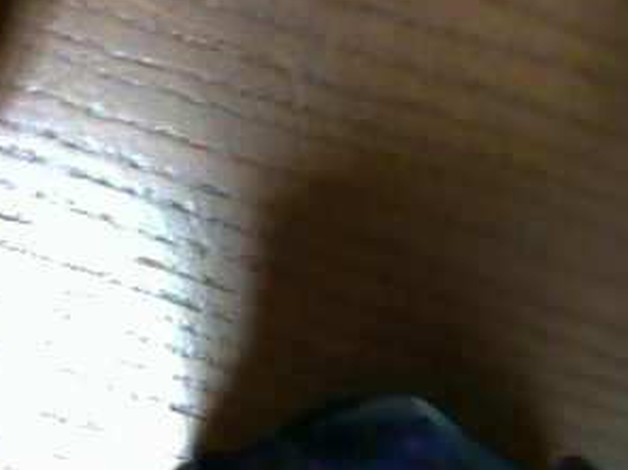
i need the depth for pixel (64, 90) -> It's roughly 8.4 cm from the lens.
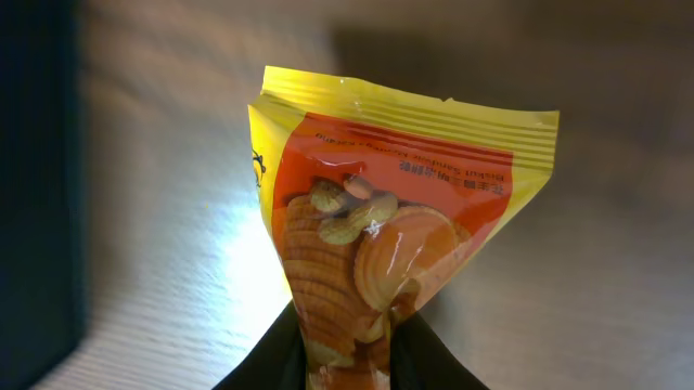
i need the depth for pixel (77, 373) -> It's roughly 15.3 cm from the lens.
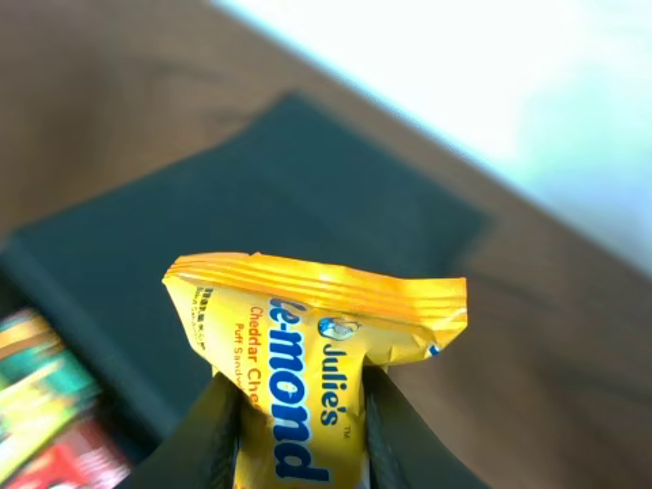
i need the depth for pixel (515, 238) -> It's roughly 32.9 cm from the lens.
